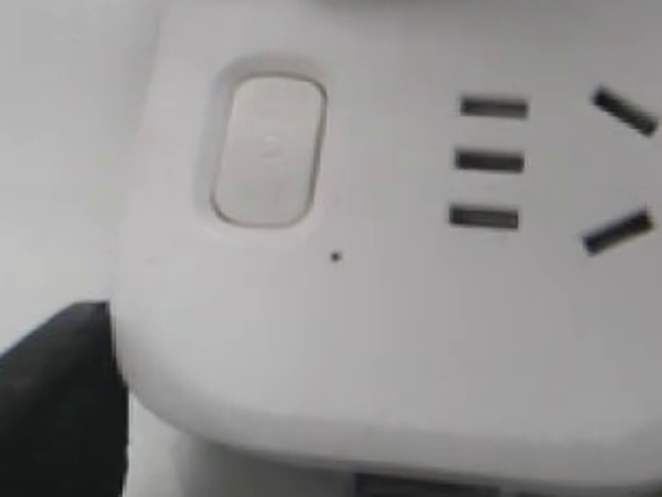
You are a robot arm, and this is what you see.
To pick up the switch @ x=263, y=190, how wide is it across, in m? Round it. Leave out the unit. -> 0.01
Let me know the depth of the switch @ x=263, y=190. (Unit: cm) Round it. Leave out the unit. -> 12
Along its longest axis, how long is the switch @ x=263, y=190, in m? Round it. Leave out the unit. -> 0.02
